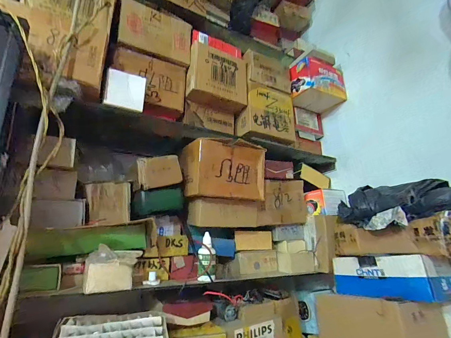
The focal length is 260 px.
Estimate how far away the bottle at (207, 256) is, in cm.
52.2
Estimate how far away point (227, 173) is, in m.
0.535
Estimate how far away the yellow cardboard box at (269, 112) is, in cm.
68.5
